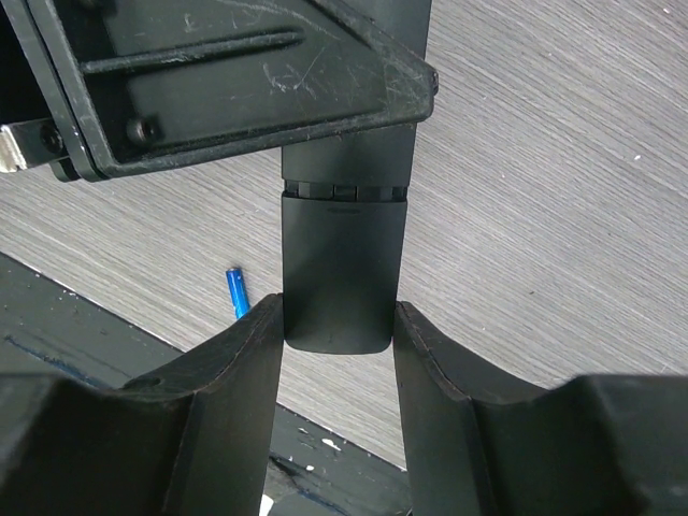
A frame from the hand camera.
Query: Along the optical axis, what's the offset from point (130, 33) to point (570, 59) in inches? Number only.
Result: 6.9
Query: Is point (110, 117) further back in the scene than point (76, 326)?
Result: No
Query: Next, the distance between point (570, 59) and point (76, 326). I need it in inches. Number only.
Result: 15.6
